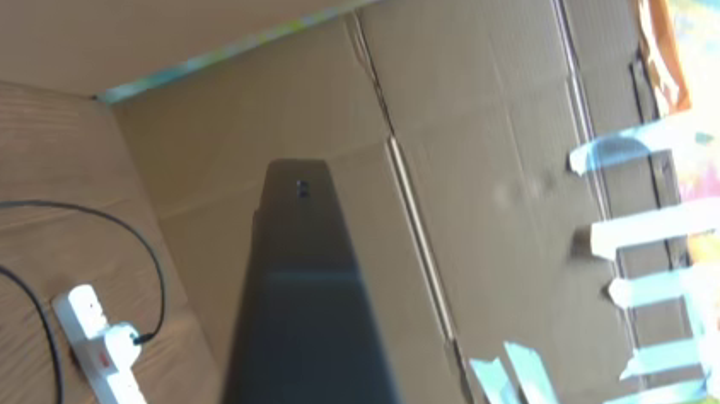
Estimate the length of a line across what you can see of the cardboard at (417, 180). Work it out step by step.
Physical size ~ 63.2 cm
Endpoints: (357, 13), (483, 359)
Size in the image = sqrt((483 - 357)**2 + (359 - 13)**2) = 368 px
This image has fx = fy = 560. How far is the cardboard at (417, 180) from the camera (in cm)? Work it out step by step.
Depth = focal length * physical size / size in the image = 560 * 63.2 / 368 = 96.2 cm
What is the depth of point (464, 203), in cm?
94.3
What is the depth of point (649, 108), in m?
0.88
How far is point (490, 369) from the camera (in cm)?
100.8
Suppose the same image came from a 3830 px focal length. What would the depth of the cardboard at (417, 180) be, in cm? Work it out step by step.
Depth = focal length * physical size / size in the image = 3830 * 63.2 / 368 = 657.8 cm
